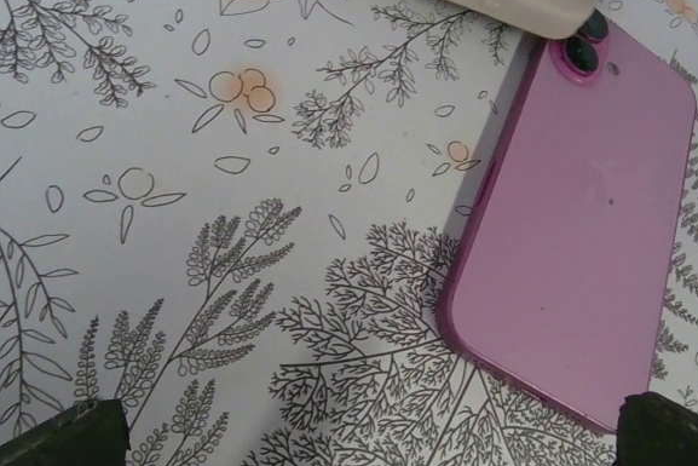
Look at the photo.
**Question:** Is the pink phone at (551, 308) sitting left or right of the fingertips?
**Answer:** right

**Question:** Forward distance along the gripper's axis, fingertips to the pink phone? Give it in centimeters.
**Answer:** 6.0

